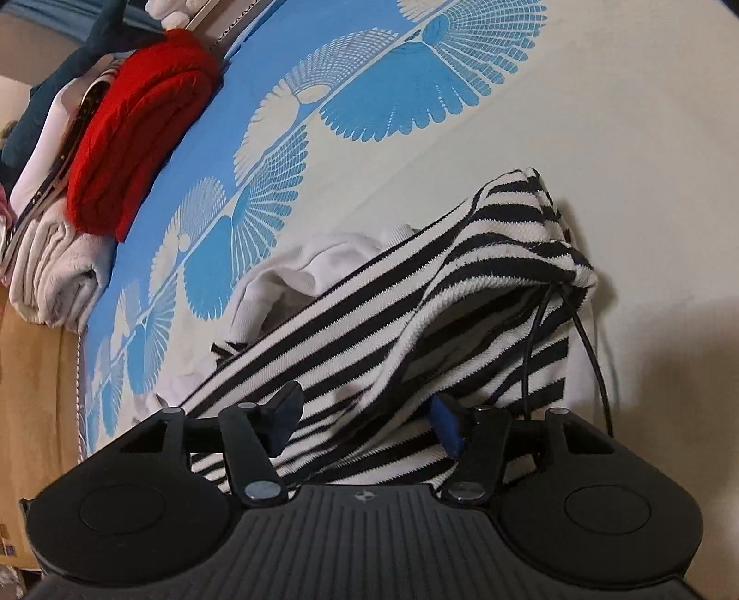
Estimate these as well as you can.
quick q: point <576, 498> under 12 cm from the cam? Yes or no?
Yes.
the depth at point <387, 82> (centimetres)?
Point <387, 82> sits about 27.3 cm away.
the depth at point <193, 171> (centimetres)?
Maybe 54.5 cm.
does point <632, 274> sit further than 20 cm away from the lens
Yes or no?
No.
